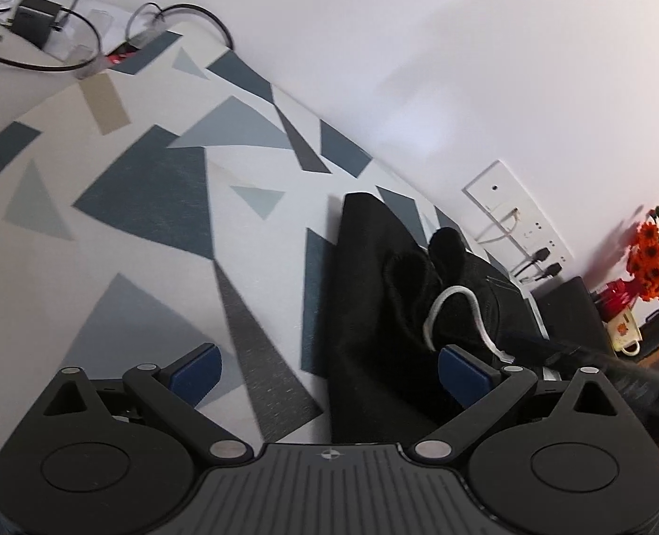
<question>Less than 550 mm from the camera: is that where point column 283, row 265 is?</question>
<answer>yes</answer>
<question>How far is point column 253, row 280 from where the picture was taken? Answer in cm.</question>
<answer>about 25.8 cm</answer>
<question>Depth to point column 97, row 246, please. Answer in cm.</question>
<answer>about 18.3 cm</answer>
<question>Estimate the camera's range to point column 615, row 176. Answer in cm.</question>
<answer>about 59.4 cm</answer>
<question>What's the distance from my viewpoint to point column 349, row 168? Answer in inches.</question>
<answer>about 19.0 in</answer>
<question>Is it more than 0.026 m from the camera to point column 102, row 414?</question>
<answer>yes</answer>
